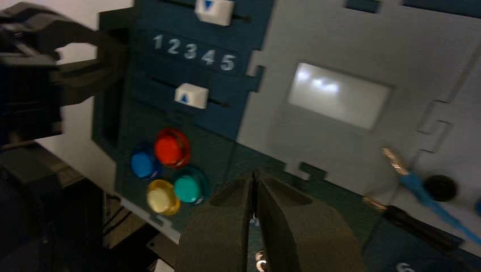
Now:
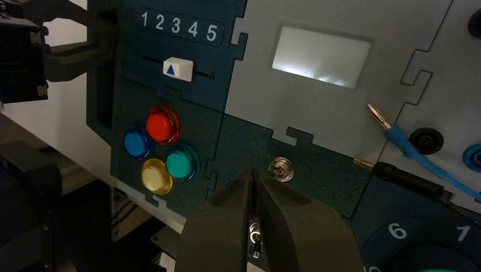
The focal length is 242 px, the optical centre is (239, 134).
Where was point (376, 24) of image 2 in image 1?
[397, 71]
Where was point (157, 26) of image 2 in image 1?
[170, 51]
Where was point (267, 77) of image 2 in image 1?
[282, 111]
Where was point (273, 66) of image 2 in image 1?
[289, 101]
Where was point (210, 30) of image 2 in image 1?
[225, 60]
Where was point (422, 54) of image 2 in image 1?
[441, 104]
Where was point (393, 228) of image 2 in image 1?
[401, 267]
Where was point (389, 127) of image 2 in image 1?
[404, 171]
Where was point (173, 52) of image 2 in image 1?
[186, 77]
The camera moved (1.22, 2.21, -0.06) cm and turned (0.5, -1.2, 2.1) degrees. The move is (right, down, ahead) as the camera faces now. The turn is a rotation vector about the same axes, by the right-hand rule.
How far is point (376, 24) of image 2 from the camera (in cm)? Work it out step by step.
In image 1: (397, 71)
Lens distortion: small
Corrected for the turn = (397, 71) rotated by (-0.5, 1.2, -2.1) degrees = (402, 66)
Disparity in y = 66 - 24 = 42 px
Pixels from centre = 66 - 134 = -68 px
Depth = (focal length * move down - pixels from centre * move ahead) / disparity = (242 * 2.21 - (-68) * (-0.06)) / 42 = (534.82 - 4.08) / 42 = 530.74 / 42 = 12.6 cm
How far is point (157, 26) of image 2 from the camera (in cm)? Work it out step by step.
In image 1: (170, 51)
Lens distortion: small
Corrected for the turn = (170, 51) rotated by (-0.5, 1.2, -2.1) degrees = (173, 56)
Disparity in y = 56 - 26 = 30 px
Pixels from centre = 56 - 134 = -78 px
Depth = (focal length * move down - pixels from centre * move ahead) / disparity = (242 * 2.21 - (-78) * (-0.06)) / 30 = (534.82 - 4.68) / 30 = 530.14 / 30 = 17.7 cm
